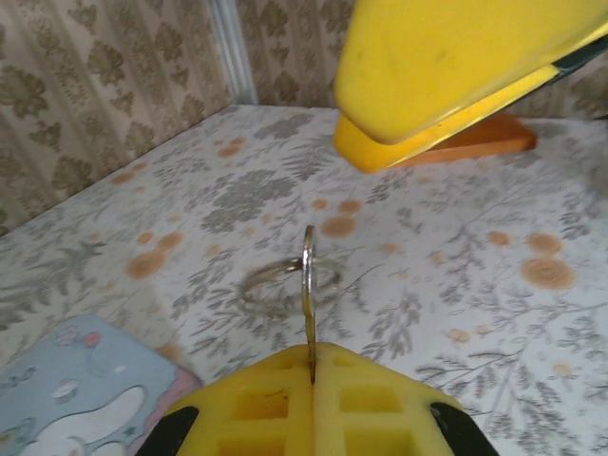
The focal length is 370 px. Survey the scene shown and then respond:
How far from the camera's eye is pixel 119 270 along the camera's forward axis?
41.5 cm

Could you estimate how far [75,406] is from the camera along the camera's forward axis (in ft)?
0.649

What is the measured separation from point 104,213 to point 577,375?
0.562m

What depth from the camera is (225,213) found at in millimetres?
476

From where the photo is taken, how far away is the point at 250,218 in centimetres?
45.8

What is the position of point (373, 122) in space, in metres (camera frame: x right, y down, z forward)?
(0.011, -0.018, 0.063)

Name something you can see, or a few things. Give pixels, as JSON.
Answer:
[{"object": "key", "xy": [308, 285]}]

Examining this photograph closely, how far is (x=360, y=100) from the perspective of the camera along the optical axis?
0.062 metres

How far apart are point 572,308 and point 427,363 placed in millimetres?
125

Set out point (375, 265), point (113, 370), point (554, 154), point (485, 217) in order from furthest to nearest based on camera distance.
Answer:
point (554, 154)
point (485, 217)
point (375, 265)
point (113, 370)

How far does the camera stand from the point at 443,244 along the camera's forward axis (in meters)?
0.365

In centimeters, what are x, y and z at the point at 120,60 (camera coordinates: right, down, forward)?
(-32.2, -28.9, 63.0)

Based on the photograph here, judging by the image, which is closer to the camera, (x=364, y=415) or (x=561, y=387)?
(x=364, y=415)

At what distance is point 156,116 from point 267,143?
24.4cm

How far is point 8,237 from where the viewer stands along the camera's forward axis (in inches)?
20.32

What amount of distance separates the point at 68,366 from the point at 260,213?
277mm

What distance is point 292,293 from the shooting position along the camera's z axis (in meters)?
0.344

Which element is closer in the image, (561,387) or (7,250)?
(561,387)
